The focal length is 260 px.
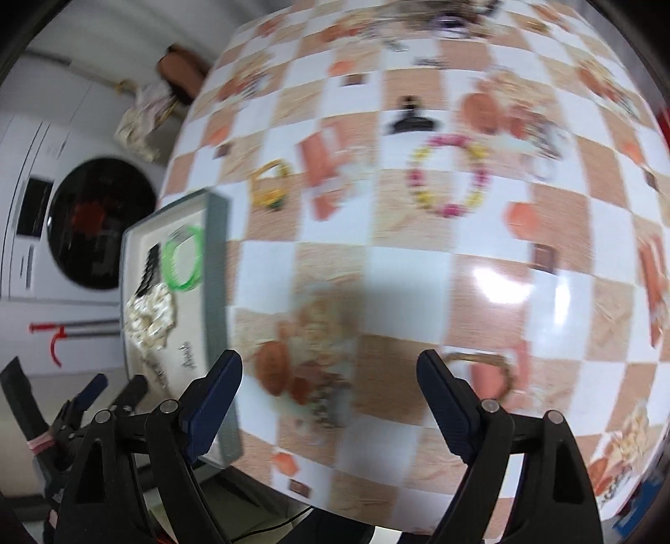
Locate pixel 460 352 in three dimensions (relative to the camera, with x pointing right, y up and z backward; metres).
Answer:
(0.095, -0.048, -0.164)

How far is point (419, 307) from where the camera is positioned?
178 mm

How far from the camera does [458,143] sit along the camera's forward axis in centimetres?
16.9

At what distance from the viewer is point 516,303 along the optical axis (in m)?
0.149

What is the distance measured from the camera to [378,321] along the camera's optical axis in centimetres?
19.0

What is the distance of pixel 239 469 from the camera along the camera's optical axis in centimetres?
23.8

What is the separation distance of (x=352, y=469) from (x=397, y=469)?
40 mm

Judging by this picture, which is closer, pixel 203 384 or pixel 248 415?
pixel 203 384

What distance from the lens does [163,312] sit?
0.259 meters

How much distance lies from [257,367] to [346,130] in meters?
0.240

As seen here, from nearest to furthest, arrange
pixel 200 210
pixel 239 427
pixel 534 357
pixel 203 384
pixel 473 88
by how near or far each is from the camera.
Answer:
pixel 203 384, pixel 534 357, pixel 473 88, pixel 239 427, pixel 200 210

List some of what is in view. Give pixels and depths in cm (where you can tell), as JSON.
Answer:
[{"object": "checkered table", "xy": [494, 288], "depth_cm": 15.6}, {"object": "pink-yellow bead bracelet", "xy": [448, 179]}, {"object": "brown bracelet", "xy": [502, 368]}, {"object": "gold bangle", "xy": [270, 184]}]

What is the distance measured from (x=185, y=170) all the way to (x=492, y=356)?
0.414 metres

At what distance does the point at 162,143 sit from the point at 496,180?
1.403 meters

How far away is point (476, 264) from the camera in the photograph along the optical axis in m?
0.163

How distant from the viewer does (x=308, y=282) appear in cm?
21.4

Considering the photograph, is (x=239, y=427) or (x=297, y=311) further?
(x=239, y=427)

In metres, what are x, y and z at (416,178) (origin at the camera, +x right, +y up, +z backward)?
(0.070, 0.085, -0.183)
